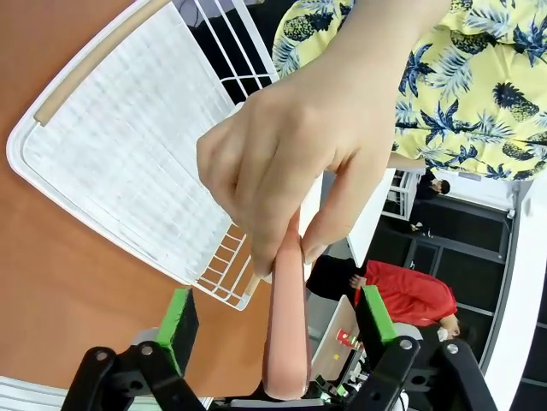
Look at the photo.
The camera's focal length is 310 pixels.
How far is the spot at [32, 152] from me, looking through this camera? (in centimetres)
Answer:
28 centimetres
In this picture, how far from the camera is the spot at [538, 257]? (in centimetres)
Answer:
333 centimetres
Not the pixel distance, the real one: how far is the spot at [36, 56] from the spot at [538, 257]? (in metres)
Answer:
5.27 metres
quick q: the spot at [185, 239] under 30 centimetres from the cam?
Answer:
No
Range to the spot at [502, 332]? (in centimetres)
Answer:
316 centimetres
